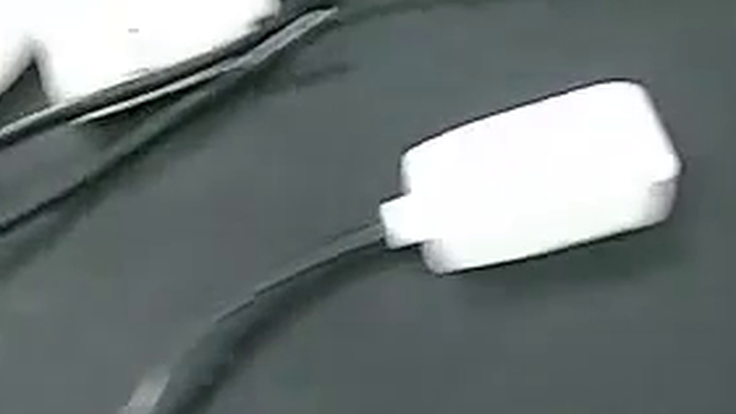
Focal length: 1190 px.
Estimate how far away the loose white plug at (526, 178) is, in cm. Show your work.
Physical size ≈ 3.3 cm
Edge pixels: (508, 110), (546, 252)
Size in pixels = √((546 - 508)² + (252 - 110)²) = 147 px
Depth = focal length · physical size / size in pixels = 1190 · 3.3 / 147 = 26.7 cm
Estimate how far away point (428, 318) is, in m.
0.270
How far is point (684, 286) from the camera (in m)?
0.265
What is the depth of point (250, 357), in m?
0.272
